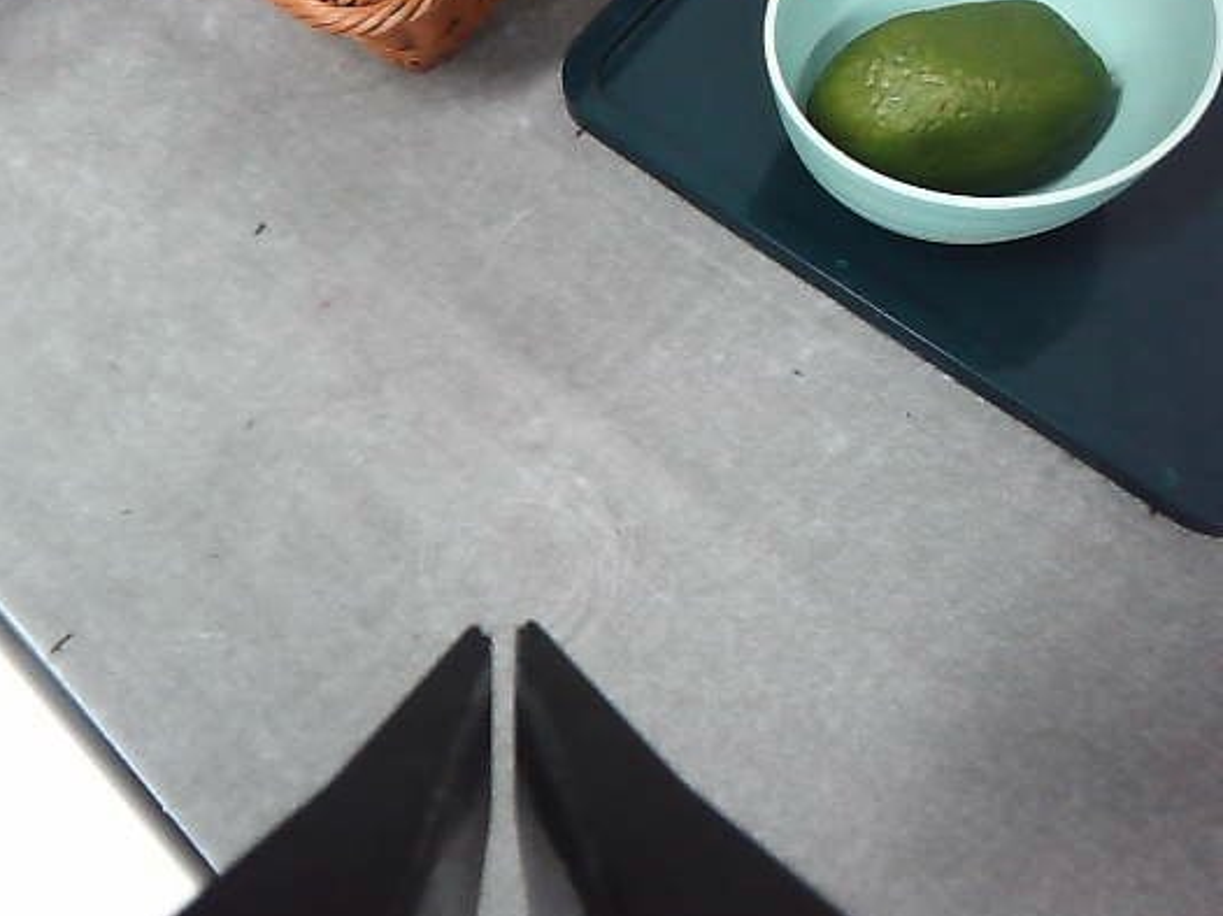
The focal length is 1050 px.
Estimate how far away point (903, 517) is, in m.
0.30
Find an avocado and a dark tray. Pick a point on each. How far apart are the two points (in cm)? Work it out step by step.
Avocado: pixel (982, 96), depth ~ 29.1 cm
Dark tray: pixel (1086, 328), depth ~ 31.2 cm
Offset across the image ~ 7.5 cm
Depth offset = 31.2 - 29.1 = 2.1 cm
Distance = sqrt(offset across the image**2 + depth offset**2) = sqrt(7.5**2 + 2.1**2) = 7.8 cm
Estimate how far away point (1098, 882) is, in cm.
26.4
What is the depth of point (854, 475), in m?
0.31
